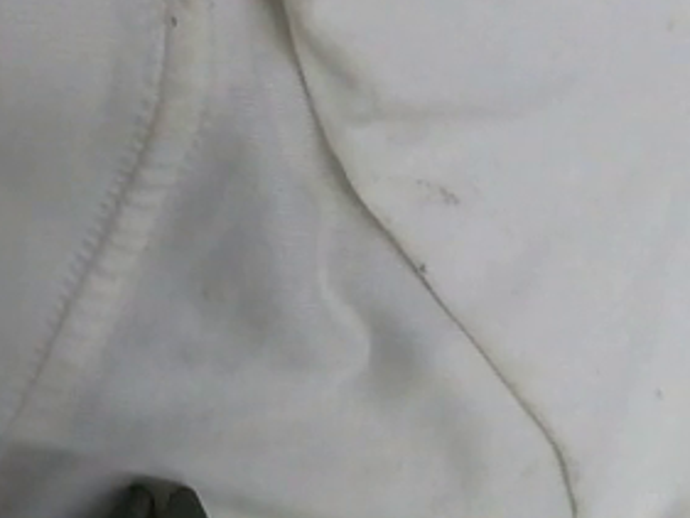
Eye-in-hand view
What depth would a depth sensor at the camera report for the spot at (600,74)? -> 16.8 cm.
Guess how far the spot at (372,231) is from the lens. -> 15.5 cm.
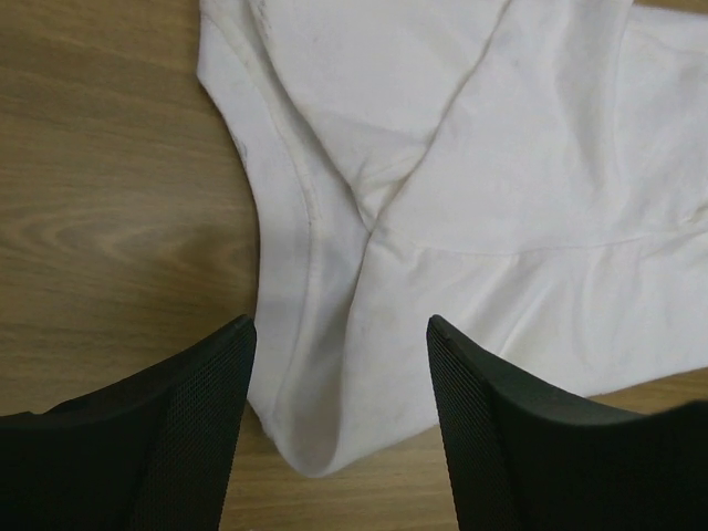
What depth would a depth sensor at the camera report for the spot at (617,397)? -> 28.2 cm.
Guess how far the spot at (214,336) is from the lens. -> 12.2 cm.
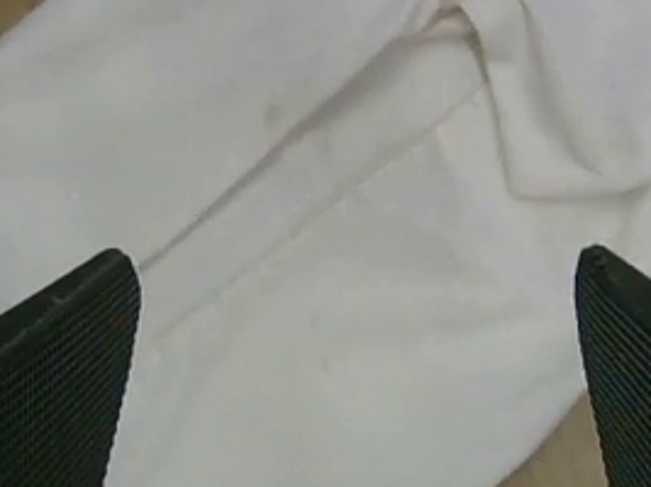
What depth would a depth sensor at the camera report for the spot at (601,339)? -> 13.6 cm.
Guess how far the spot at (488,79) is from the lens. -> 35.1 cm.
